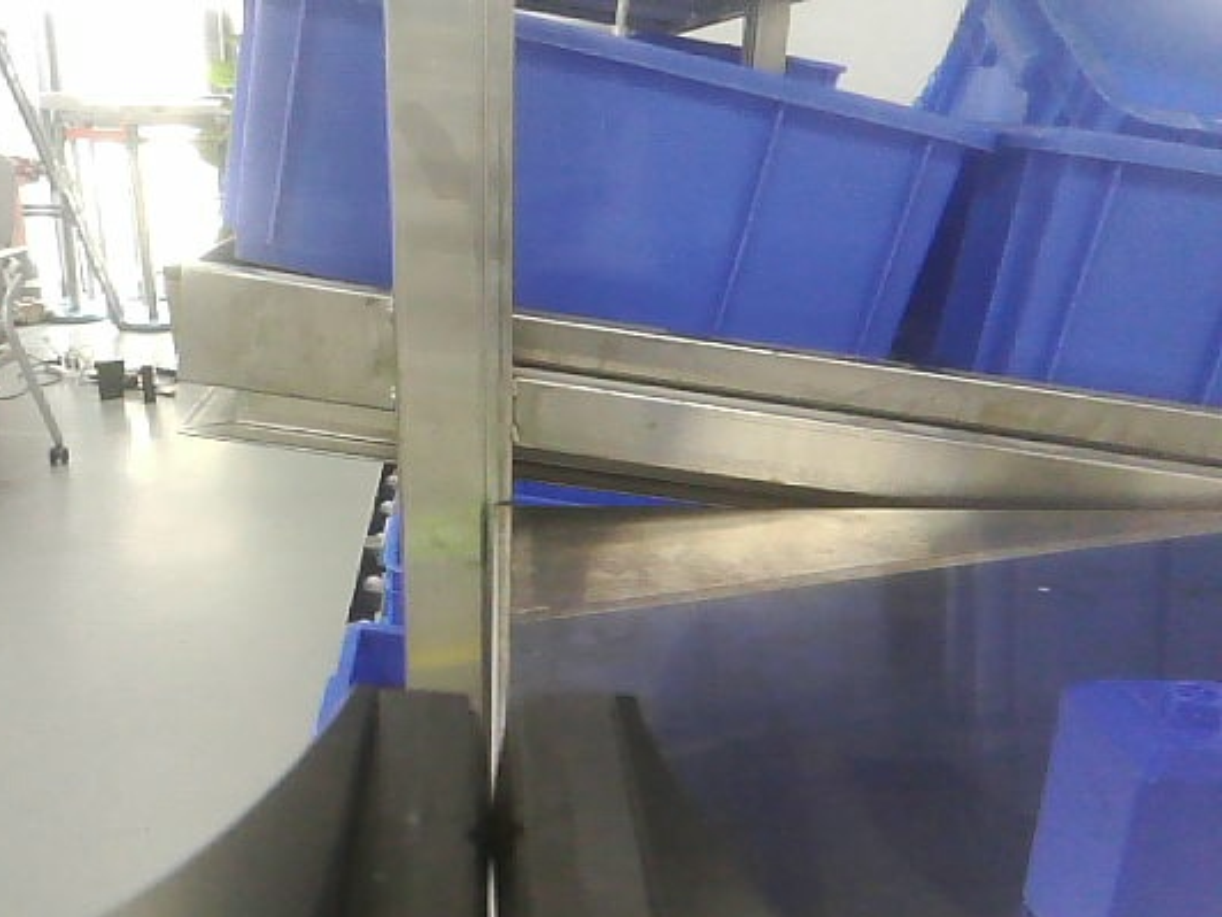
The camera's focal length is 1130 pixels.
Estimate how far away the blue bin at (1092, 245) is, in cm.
64.6
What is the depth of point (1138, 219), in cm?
65.4
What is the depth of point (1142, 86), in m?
0.904
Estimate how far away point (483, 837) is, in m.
0.095
